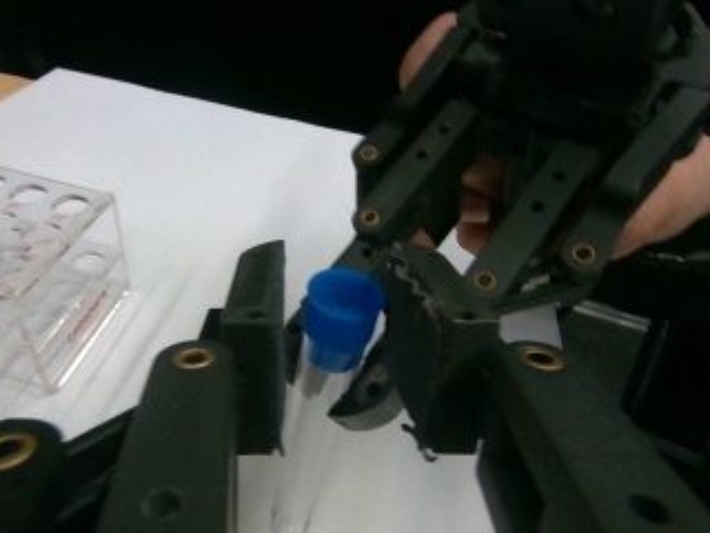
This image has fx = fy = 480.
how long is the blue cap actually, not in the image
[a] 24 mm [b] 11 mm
a
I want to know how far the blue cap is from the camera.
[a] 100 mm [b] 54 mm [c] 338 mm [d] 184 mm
a
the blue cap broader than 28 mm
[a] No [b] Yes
a
